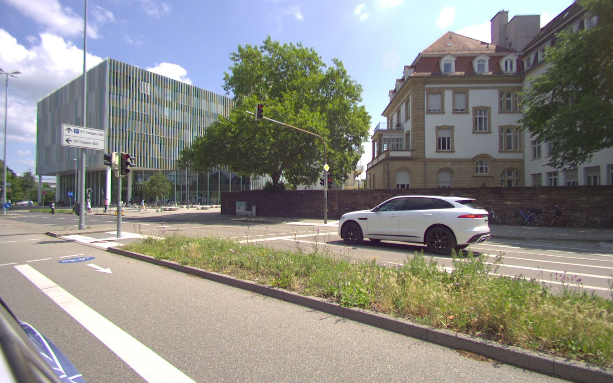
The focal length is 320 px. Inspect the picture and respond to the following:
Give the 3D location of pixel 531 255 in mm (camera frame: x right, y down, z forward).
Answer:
(6349, 1748, 8819)

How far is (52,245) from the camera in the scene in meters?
10.6

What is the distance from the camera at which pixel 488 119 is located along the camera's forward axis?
3588cm

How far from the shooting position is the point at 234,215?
31.8 m

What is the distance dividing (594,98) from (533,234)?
6.95 meters

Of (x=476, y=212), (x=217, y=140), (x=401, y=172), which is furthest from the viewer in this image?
(x=401, y=172)

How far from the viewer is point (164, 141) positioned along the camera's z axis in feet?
228

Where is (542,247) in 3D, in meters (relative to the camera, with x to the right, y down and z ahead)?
(8.19, 1.88, 10.84)

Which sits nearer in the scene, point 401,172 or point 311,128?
point 311,128

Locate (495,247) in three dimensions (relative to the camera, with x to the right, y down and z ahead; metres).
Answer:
(6.54, 1.86, 10.76)

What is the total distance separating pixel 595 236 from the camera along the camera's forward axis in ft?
44.3

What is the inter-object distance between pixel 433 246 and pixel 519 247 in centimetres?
416

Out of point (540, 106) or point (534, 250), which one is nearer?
point (534, 250)

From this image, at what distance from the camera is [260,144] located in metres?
22.8

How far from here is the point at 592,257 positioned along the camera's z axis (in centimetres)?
863

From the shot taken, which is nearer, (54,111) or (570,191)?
(570,191)

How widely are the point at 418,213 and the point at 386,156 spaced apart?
92.3 ft

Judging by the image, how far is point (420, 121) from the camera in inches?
1425

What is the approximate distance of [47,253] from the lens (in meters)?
8.88

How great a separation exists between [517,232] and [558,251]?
5465 millimetres

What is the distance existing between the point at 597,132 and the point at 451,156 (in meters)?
19.9

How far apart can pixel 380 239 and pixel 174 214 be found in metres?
31.7

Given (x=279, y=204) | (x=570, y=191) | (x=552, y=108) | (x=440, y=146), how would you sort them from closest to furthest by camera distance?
(x=570, y=191), (x=552, y=108), (x=279, y=204), (x=440, y=146)
